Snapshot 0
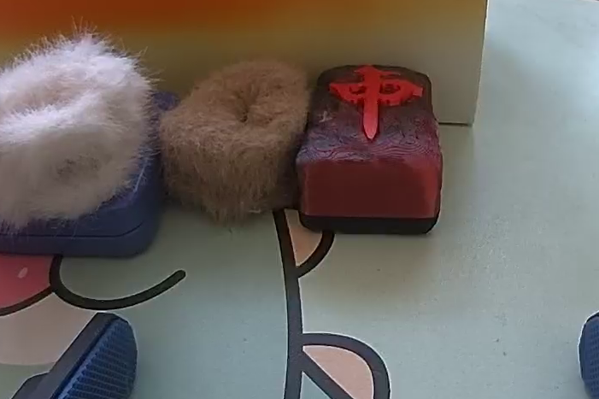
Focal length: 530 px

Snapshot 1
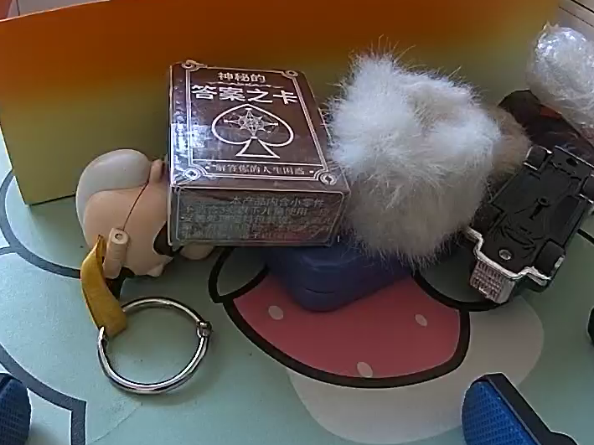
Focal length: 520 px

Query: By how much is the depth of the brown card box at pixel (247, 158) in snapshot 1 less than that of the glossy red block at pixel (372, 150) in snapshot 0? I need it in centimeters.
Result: 2.5 centimetres
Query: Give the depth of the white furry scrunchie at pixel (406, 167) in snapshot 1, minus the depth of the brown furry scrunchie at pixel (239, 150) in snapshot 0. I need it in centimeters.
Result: -2.9 centimetres
